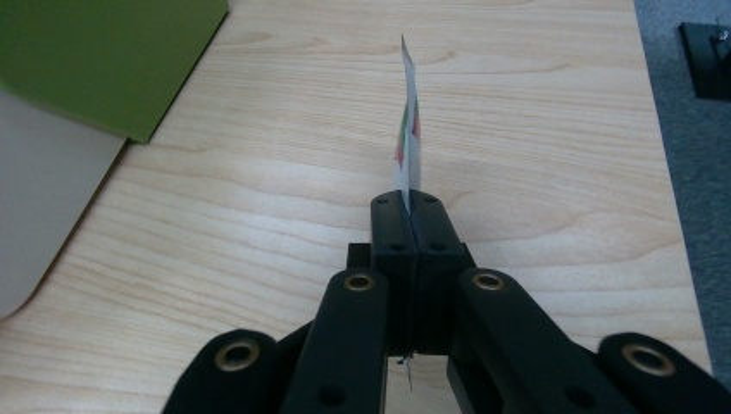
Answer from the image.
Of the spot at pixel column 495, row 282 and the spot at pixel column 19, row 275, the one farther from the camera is the spot at pixel column 19, row 275.
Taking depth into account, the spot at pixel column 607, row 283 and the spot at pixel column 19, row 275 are 9.3 inches apart.
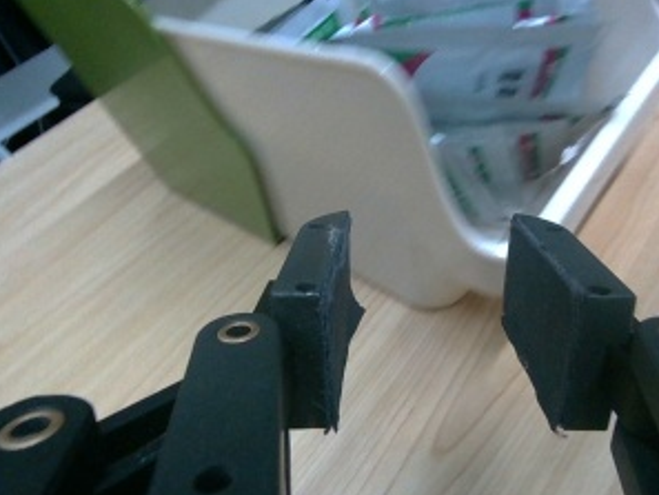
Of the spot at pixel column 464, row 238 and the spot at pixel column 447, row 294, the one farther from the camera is the spot at pixel column 447, row 294.
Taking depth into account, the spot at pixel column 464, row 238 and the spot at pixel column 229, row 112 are 3.8 inches apart.
